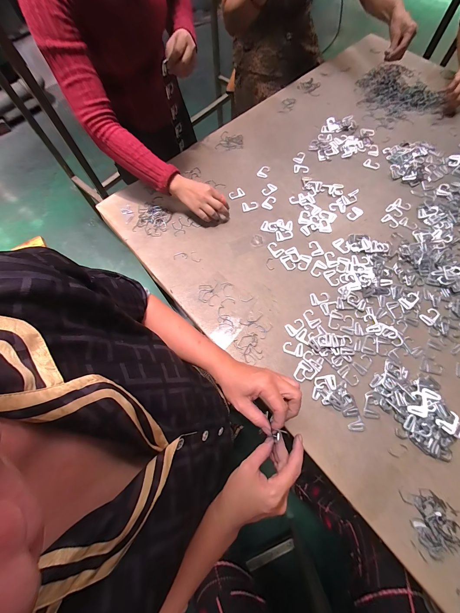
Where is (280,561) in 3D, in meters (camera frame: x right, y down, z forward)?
(0.195, 0.992, 0.974)

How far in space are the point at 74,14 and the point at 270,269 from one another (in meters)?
0.613

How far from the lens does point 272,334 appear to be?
556 millimetres

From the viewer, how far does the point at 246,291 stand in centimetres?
59.6

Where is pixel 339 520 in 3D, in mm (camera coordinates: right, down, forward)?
(312, 610, 713)

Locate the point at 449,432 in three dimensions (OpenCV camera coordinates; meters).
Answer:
(0.400, 0.230, 0.456)

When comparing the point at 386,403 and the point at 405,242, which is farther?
the point at 405,242

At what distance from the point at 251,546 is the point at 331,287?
1.180 m

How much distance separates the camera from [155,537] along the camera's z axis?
0.223m

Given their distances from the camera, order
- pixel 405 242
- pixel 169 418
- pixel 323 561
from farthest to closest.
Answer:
pixel 323 561 → pixel 405 242 → pixel 169 418

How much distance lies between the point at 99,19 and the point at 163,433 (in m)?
0.763

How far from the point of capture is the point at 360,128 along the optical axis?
80.1cm

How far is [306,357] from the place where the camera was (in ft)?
1.755

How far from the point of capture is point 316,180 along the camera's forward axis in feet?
2.357

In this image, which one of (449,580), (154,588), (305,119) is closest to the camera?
(154,588)

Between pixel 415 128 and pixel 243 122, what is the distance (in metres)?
0.556

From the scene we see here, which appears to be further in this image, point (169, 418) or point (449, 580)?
point (449, 580)

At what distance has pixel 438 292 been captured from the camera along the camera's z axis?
577mm

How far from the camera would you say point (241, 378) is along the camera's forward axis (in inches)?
14.20

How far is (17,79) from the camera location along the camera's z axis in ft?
6.002

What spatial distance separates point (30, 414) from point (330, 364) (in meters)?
0.497

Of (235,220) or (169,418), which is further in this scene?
(235,220)

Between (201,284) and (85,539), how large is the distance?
0.482m
